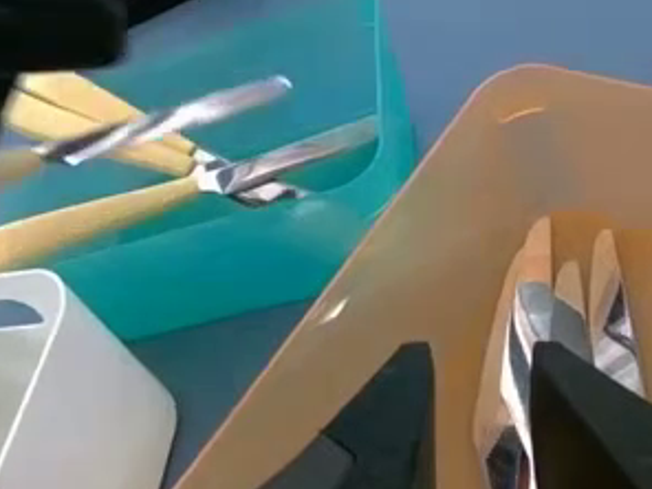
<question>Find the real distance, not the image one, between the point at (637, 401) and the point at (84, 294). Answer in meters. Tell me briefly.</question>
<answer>About 0.272 metres.</answer>
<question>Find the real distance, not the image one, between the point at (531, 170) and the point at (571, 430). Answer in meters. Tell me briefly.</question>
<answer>About 0.204 metres.</answer>
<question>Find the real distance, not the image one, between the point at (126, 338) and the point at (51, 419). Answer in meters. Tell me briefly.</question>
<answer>About 0.104 metres.</answer>
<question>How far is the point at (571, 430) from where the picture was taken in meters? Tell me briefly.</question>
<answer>It's about 0.082 metres away.</answer>
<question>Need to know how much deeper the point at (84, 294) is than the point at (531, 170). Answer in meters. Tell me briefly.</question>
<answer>Estimated 0.043 metres.</answer>
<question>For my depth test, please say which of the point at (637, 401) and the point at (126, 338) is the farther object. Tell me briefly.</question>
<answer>The point at (126, 338), it's more distant.</answer>
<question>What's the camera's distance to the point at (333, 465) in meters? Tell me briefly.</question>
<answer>Roughly 0.067 metres.</answer>
